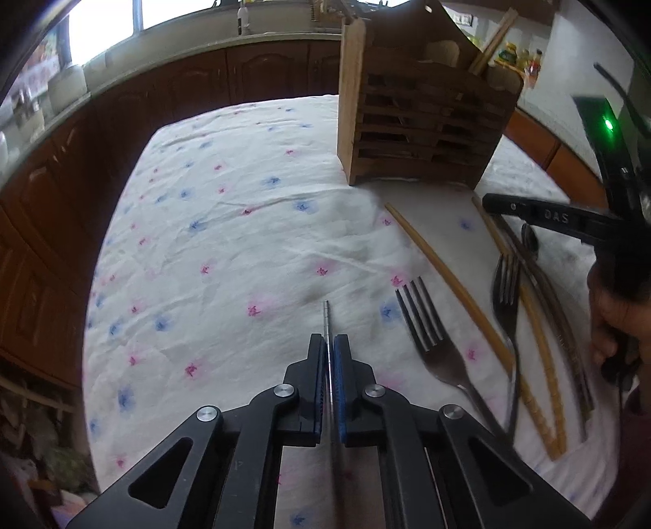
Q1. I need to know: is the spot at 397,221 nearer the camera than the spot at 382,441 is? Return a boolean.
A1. false

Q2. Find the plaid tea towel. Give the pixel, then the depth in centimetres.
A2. I can't tell, because I don't see any plaid tea towel.

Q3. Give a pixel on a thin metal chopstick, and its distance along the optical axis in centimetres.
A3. 326,318, 15.3 centimeters

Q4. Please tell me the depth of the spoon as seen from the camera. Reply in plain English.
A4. 20.0 centimeters from the camera.

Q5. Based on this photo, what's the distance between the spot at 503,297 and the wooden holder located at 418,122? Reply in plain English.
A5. Around 16.3 centimeters.

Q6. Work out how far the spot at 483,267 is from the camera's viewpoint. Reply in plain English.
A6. 18.6 centimeters or so.

